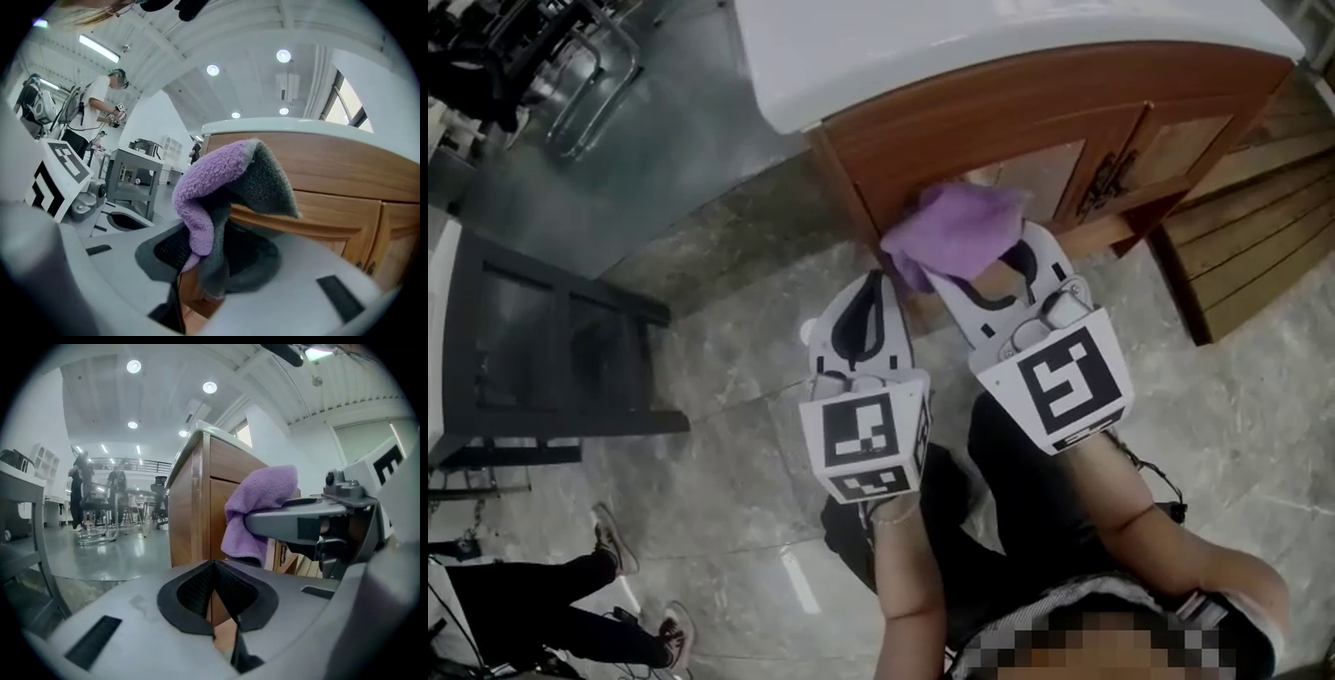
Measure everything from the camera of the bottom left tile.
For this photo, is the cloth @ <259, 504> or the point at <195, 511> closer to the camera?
cloth @ <259, 504>
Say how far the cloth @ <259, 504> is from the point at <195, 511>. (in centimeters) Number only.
8.7
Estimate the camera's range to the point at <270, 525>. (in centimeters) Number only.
8.8
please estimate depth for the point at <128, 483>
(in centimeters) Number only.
417.9
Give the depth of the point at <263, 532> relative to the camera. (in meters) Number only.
0.094
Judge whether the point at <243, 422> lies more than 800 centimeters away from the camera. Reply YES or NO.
NO
